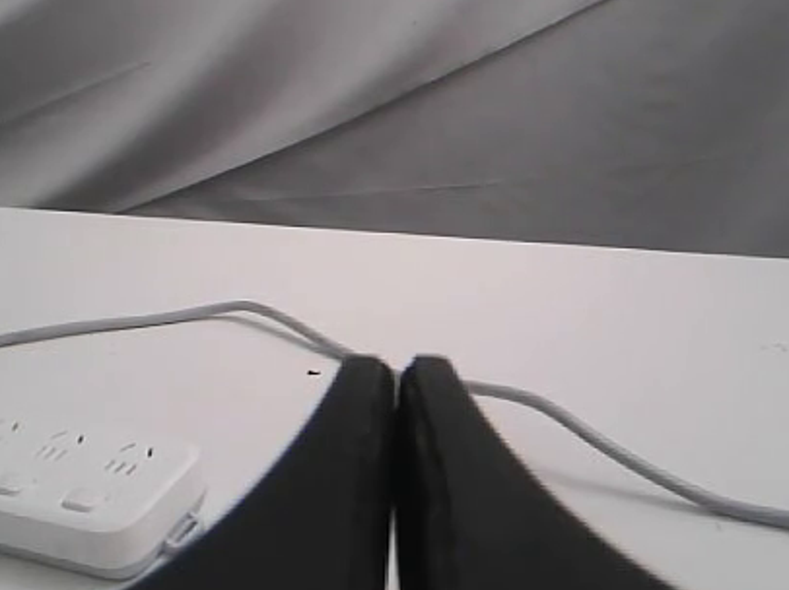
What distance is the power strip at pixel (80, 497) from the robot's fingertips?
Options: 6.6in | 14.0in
14.0in
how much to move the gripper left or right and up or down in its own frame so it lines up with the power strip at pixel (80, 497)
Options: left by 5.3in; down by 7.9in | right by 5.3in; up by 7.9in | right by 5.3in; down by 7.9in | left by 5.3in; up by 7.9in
left by 5.3in; down by 7.9in
